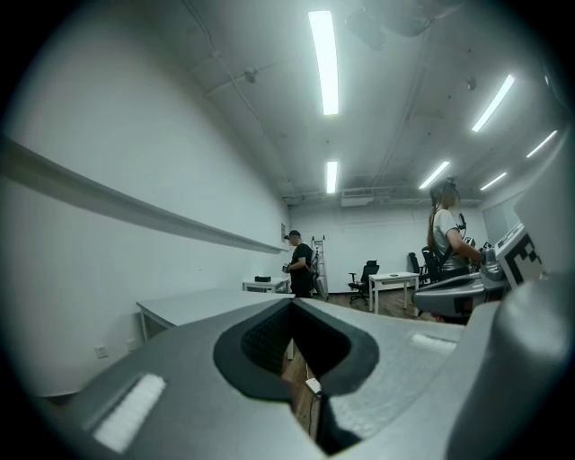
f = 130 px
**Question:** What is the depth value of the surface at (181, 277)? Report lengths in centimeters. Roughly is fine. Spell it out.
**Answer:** one hundred seven centimetres

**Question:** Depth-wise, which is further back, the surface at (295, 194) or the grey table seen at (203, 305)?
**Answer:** the surface at (295, 194)

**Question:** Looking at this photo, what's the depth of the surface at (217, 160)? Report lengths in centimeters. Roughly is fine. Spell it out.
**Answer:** one hundred fifty centimetres

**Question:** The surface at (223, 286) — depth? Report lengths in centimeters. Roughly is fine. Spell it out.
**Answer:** one hundred sixty centimetres

